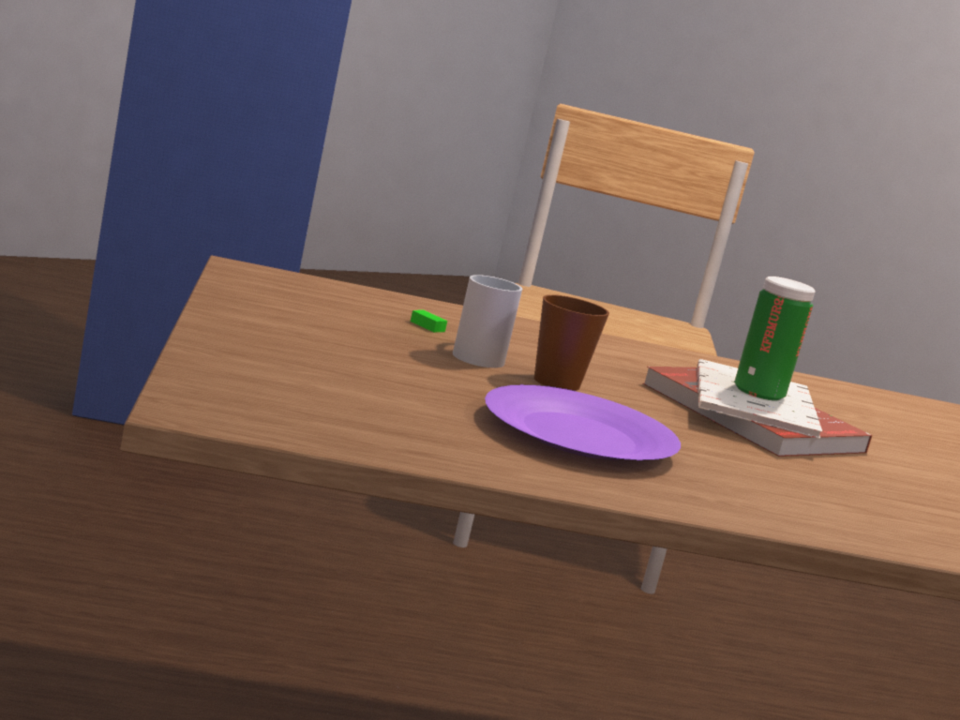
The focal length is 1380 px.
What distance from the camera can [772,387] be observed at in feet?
5.714

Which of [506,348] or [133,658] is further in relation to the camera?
[133,658]

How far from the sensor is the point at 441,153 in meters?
4.913

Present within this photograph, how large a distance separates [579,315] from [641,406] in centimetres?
14.6

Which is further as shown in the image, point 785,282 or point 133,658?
point 133,658

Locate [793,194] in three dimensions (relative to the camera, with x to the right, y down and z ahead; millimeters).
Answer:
(964, -508, 4250)

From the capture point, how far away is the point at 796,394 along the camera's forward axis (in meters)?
1.817

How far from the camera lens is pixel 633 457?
4.776 ft

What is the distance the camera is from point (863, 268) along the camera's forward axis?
4065mm

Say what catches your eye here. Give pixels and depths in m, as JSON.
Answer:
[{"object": "cup", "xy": [567, 340], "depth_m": 1.684}, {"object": "plate", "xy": [582, 423], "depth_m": 1.581}]

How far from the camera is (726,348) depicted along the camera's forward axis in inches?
175.19

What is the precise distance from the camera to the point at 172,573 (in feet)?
7.665

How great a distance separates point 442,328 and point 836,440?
53.0 cm

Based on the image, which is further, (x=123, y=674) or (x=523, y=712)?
(x=523, y=712)

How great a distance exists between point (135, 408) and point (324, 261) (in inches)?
136.44

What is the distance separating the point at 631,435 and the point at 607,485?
0.176 meters

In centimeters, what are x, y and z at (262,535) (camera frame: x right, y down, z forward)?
(-40.4, 32.5, 256.1)

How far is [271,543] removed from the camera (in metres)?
2.538
